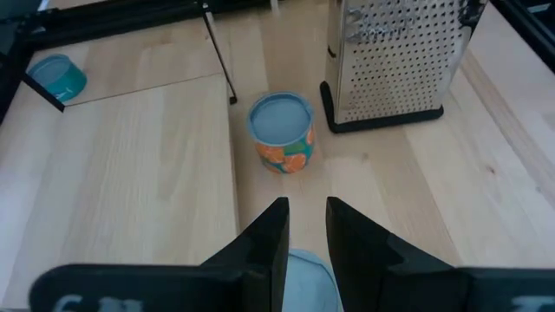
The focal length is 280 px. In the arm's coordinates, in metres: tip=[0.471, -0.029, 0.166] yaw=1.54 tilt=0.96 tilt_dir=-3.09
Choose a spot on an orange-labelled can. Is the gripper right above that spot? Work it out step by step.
Orange-labelled can: pixel (279, 133)
Spot straight below the gripper: (314, 274)
Gap right in the image ~ -0.024 m
Gap up in the image ~ 0.124 m
Image right, in the arm's axes = (cos(yaw), sin(yaw)) = (cos(1.54), sin(1.54)) = (0.031, 1.000)
Image up, in the arm's axes = (-sin(yaw), cos(yaw)) = (-1.000, 0.031)
Move = gap right * image right + gap up * image up = -0.024 * (0.031, 1.000) + 0.124 * (-1.000, 0.031) = (-0.125, -0.020) m
New position = tip + move = (0.471, -0.029) + (-0.125, -0.020) = (0.346, -0.049) m
Distance to move = sqrt((-0.125)**2 + (-0.020)**2) = 0.127 m
Lined up (within 0.02 m)? 0.127 >= 0.02, so no
